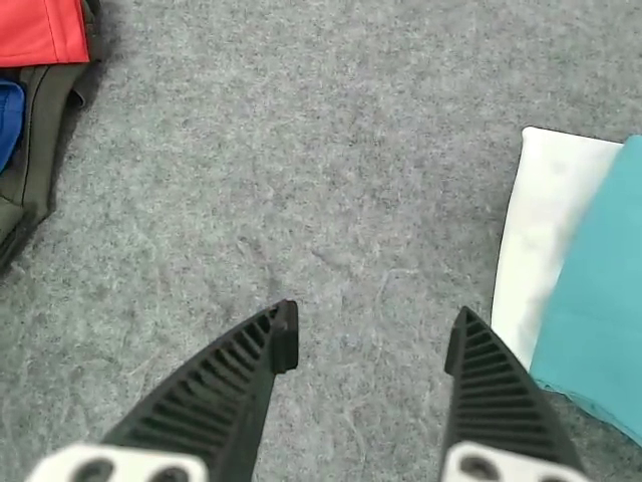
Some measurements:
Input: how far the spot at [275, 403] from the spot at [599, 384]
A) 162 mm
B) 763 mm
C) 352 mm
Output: A
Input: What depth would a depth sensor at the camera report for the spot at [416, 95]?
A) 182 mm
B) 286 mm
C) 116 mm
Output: B
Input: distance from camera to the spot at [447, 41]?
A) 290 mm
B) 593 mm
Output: A
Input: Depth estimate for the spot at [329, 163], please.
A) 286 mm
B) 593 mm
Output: A
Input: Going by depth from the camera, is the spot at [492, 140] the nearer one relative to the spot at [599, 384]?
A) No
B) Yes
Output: A
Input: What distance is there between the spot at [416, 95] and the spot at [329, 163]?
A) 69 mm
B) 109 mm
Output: A
